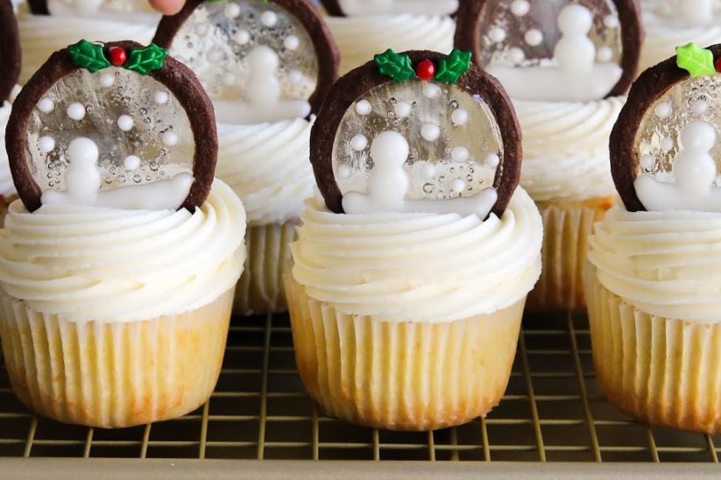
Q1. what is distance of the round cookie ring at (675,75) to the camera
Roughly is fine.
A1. 0.64 metres

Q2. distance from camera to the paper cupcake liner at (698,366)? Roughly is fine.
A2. 0.64 metres

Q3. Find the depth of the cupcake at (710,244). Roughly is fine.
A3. 0.63 metres

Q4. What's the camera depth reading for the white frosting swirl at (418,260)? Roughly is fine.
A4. 0.63 metres

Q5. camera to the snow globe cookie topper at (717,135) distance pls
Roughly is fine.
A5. 0.65 metres

